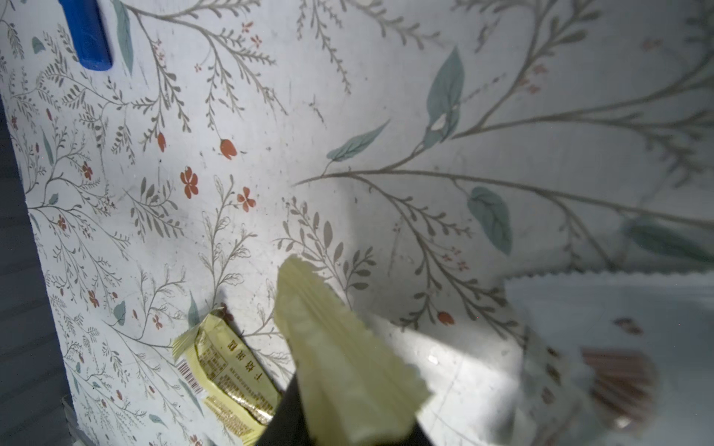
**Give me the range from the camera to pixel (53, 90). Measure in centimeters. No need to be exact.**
Depth: 20 cm.

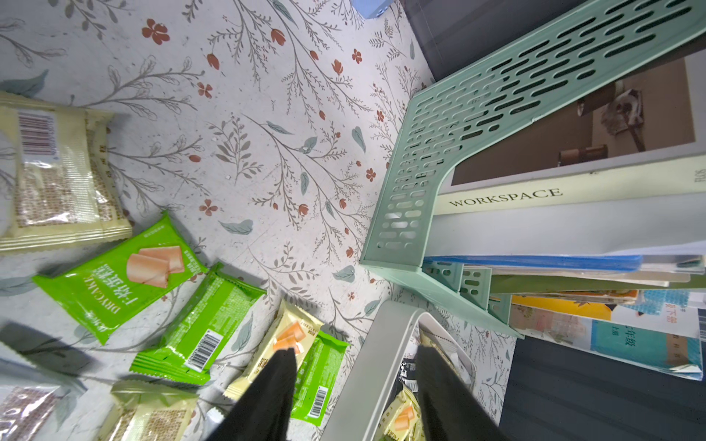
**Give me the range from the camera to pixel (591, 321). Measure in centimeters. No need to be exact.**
Depth: 35 cm.

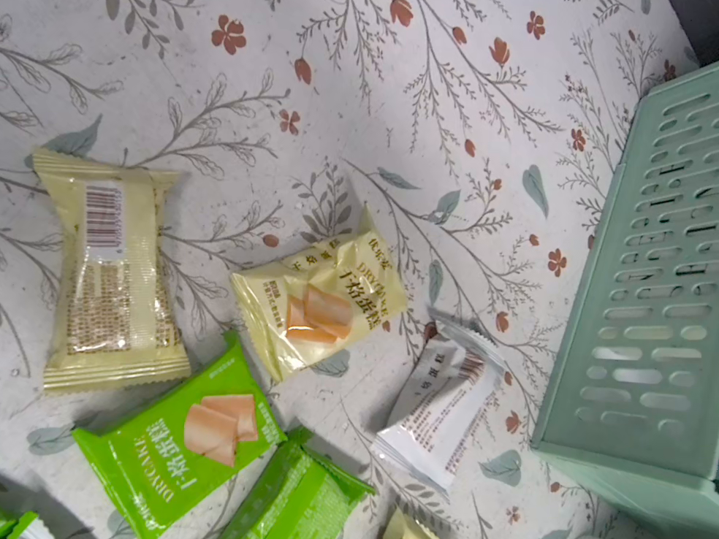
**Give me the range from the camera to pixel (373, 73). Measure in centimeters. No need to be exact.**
Depth: 27 cm.

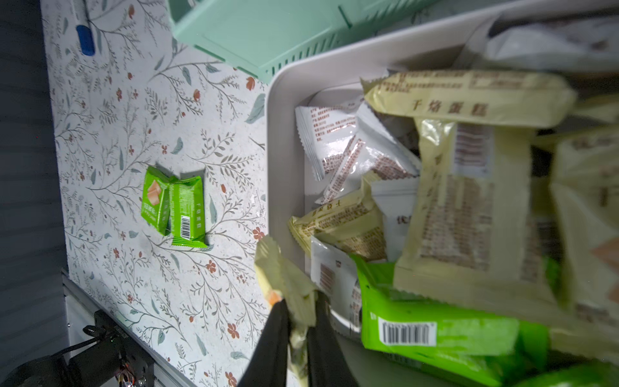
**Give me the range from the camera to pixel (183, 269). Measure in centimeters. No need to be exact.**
Depth: 29 cm.

